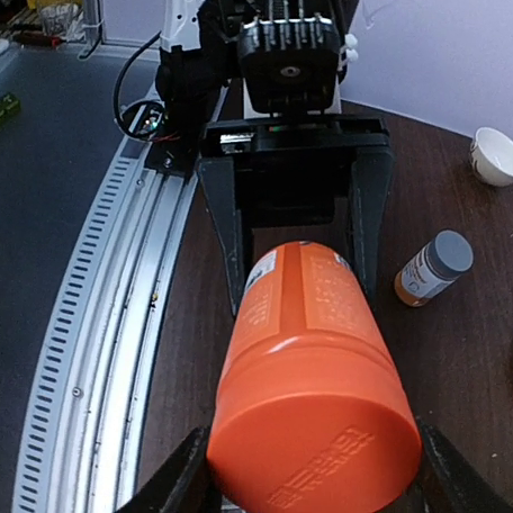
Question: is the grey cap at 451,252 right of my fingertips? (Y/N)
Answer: Y

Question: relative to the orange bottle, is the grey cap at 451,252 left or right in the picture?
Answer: Right

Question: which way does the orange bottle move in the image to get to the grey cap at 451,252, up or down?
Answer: Up

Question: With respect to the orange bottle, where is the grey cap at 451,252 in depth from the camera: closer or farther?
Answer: Farther

